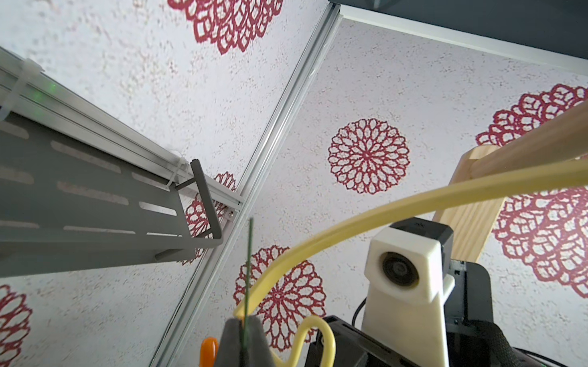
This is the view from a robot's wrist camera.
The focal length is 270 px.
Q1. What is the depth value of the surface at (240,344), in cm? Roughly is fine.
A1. approx. 8 centimeters

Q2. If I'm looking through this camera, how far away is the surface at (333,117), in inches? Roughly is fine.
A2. approx. 27 inches

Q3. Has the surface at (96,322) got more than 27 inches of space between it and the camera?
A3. no

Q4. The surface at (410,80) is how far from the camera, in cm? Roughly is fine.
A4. approx. 68 centimeters

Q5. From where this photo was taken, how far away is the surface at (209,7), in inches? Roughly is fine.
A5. approx. 13 inches

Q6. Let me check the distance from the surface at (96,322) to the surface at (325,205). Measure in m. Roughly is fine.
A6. approx. 0.48 meters

